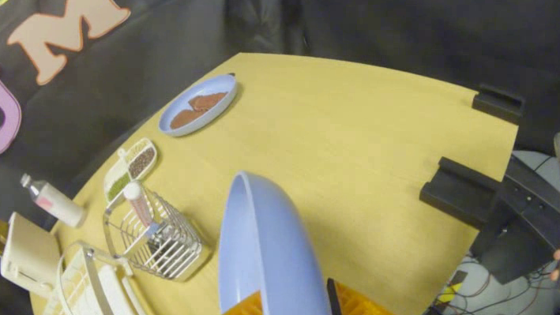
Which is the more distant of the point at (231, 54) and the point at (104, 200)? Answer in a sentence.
That would be the point at (231, 54).
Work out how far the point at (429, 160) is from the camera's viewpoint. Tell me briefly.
Somewhere near 26.7 cm.
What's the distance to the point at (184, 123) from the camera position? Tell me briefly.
About 54.7 cm from the camera.
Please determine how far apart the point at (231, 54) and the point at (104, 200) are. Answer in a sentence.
The distance is about 73.9 cm.
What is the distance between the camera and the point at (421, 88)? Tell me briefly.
36.6 cm.
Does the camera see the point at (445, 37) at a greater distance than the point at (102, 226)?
yes
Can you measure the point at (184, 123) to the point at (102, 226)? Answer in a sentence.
The distance is about 31.9 cm.
